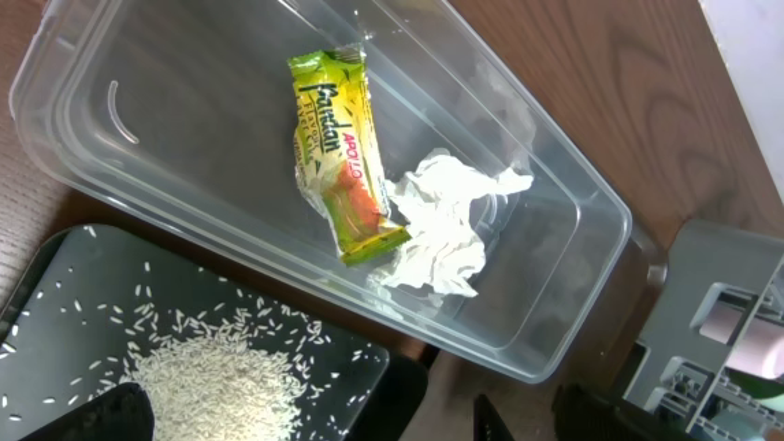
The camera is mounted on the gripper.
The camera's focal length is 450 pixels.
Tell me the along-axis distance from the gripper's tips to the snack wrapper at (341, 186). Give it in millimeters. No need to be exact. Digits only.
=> 192
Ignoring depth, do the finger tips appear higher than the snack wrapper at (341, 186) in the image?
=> no
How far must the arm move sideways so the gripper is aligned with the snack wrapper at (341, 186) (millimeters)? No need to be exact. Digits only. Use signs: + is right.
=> -5
